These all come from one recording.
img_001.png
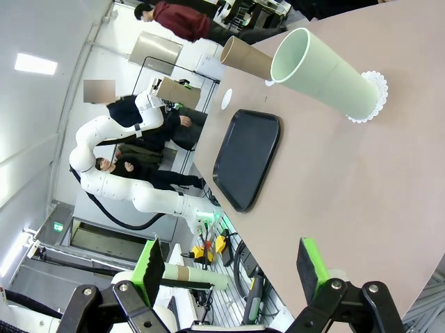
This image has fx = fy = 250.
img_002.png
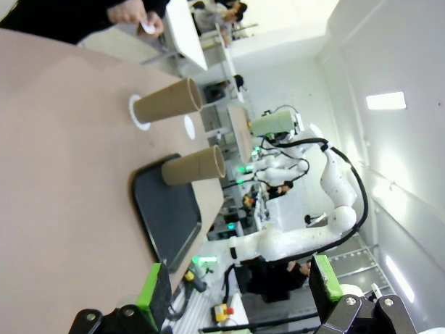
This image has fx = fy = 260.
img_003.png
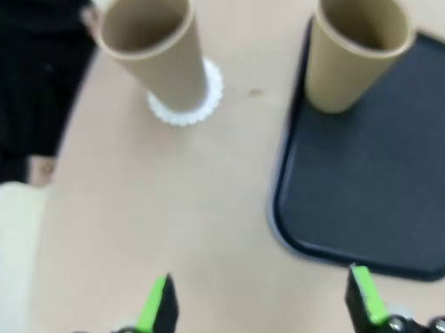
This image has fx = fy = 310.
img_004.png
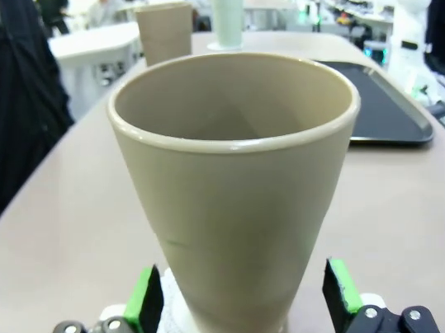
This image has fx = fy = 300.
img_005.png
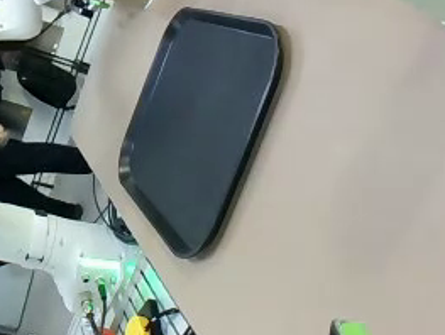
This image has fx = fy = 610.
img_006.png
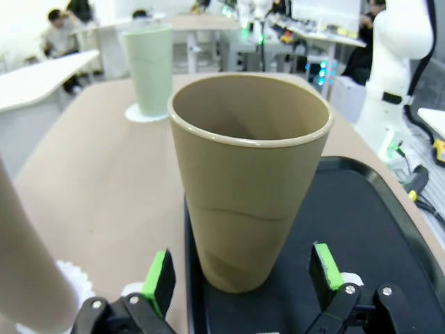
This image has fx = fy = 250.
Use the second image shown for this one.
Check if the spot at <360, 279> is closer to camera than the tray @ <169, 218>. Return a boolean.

false

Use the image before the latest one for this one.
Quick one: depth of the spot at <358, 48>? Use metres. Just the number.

0.50

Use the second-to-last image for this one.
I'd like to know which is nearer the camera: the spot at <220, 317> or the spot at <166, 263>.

spot at <220, 317>

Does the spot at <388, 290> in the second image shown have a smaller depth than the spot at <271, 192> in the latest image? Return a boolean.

false

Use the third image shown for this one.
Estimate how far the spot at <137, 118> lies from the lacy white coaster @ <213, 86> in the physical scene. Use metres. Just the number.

0.11

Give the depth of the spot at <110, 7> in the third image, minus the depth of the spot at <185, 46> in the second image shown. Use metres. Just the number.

-1.09

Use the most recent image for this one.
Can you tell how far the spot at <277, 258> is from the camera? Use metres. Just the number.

0.23

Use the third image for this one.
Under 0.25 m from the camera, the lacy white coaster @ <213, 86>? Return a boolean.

false

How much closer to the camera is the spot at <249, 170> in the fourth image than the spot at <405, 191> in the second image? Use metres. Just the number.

2.55

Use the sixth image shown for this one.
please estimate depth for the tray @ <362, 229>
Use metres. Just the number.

0.25

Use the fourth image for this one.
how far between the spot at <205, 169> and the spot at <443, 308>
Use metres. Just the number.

0.23

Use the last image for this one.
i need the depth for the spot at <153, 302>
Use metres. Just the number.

0.09

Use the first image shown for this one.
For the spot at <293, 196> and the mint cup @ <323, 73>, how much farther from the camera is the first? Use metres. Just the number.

0.19

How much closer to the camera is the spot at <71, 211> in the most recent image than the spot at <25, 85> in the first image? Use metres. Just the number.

1.77

